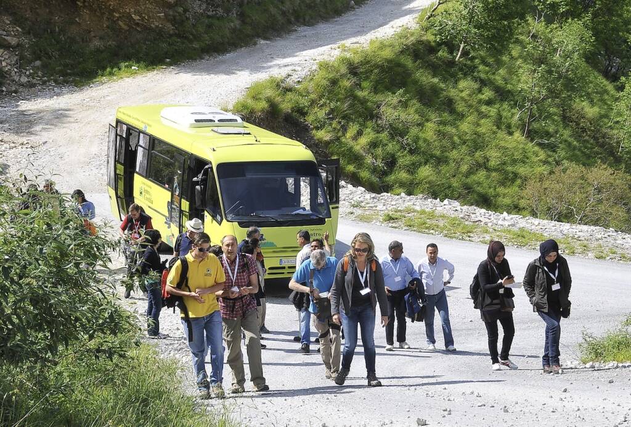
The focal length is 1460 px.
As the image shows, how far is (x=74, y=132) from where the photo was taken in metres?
50.9

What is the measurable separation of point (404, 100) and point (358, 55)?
2966mm

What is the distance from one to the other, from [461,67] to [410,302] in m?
54.1

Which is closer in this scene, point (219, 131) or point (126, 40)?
point (219, 131)

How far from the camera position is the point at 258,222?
2573 cm

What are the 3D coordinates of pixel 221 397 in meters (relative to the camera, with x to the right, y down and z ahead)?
(-1.03, 2.01, 16.00)

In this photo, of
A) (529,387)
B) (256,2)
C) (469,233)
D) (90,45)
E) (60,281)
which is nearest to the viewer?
(60,281)

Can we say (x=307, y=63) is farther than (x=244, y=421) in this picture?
Yes

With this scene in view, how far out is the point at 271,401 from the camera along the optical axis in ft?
52.2

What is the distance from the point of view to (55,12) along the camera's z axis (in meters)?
61.0

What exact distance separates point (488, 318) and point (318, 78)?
42.9m

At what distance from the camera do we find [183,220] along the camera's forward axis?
93.9ft

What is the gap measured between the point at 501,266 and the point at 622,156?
58.3m

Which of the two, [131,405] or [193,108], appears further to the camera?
[193,108]

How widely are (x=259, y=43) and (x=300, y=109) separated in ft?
43.0

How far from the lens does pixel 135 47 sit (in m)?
63.3

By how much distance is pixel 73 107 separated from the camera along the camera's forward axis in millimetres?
54625

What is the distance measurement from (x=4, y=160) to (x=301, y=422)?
107ft

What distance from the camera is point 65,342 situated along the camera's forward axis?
13.0 meters

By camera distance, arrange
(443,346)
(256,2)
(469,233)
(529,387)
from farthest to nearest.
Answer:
(256,2), (469,233), (443,346), (529,387)

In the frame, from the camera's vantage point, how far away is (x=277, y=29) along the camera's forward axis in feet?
244

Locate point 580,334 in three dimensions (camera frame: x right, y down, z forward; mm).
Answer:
(4379, 1999, 24172)

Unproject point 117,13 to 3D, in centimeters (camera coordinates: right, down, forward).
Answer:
(-851, -857, 6294)
